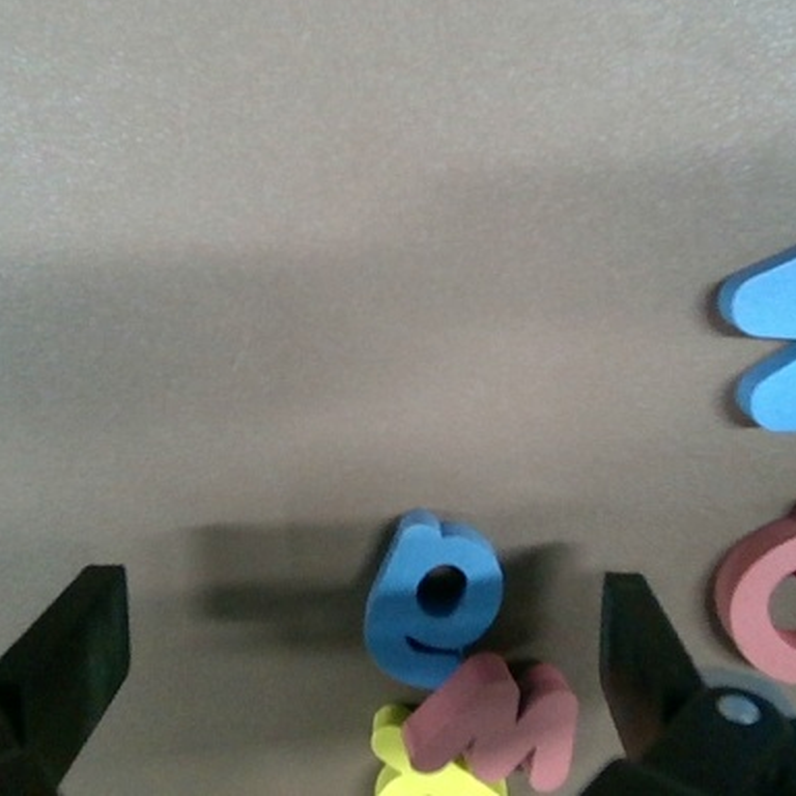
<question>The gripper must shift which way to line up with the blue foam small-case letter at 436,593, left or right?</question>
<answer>right</answer>
